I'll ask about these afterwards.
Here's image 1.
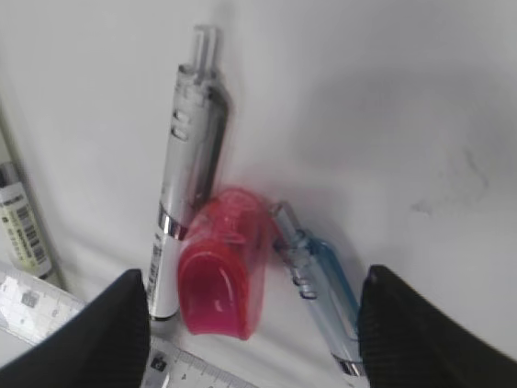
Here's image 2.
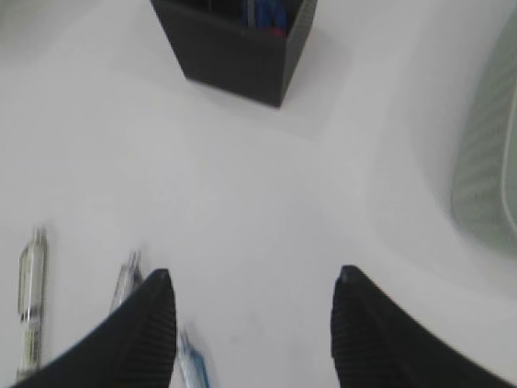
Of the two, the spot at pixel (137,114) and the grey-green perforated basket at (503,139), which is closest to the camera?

The grey-green perforated basket at (503,139).

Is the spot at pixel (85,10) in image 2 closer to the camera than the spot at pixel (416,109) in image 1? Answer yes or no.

No.

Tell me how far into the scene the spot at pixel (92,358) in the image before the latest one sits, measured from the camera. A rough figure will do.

8 cm.

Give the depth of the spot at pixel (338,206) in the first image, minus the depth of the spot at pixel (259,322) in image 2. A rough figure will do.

-16 cm.

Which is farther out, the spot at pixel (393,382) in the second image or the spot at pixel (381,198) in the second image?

The spot at pixel (381,198) in the second image.

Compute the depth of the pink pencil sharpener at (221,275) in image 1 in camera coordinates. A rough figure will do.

11 cm.

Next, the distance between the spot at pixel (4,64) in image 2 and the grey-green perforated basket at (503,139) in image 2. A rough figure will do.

32 cm.

